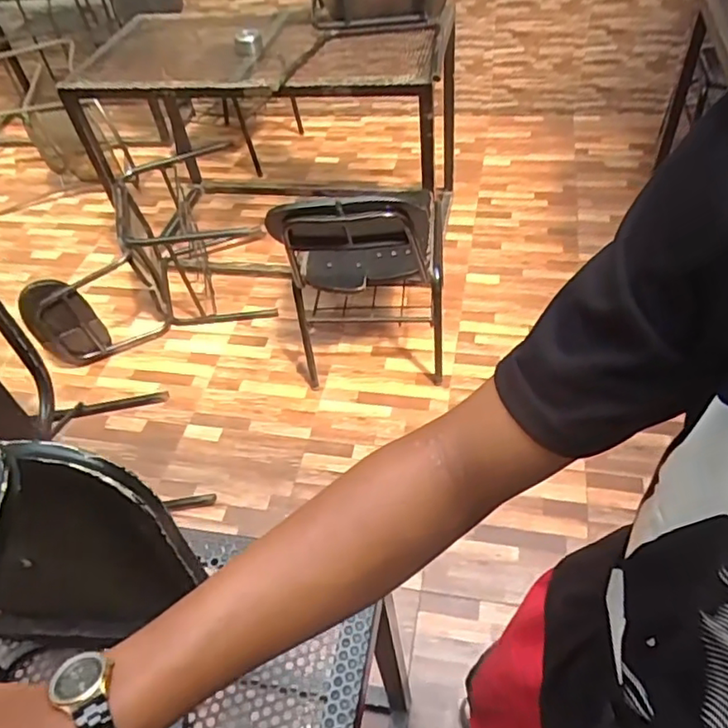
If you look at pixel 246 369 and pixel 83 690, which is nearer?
pixel 83 690

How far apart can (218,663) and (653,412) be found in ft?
0.878

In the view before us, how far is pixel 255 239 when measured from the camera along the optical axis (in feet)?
7.861

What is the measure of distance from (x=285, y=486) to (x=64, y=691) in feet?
4.544

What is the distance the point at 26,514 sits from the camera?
52.3 cm

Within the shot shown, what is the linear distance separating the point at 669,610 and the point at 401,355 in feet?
5.634

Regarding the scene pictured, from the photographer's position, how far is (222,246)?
232.2 centimetres

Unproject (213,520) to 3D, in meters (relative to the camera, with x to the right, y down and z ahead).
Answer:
(-0.415, 0.434, 1.660)

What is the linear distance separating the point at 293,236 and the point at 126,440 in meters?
0.843

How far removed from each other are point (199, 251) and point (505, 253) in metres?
1.174

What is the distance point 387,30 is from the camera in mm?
2313

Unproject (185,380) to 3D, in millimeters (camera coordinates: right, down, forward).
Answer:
(-584, 53, 1966)

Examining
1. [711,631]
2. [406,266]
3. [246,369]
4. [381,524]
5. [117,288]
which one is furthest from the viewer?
[117,288]

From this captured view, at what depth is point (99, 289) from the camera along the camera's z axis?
2.200m

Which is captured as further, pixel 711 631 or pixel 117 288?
pixel 117 288

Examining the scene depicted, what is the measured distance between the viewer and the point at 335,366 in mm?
1986

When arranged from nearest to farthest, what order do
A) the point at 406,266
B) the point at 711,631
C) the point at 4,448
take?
1. the point at 711,631
2. the point at 4,448
3. the point at 406,266

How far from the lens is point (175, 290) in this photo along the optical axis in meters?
2.263

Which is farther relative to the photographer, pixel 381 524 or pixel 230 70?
pixel 230 70

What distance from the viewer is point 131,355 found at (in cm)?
204.3

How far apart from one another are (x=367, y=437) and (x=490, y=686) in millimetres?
1050

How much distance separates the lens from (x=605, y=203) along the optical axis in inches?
105.28

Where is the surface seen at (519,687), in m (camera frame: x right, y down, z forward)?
(0.172, 0.359, 0.665)
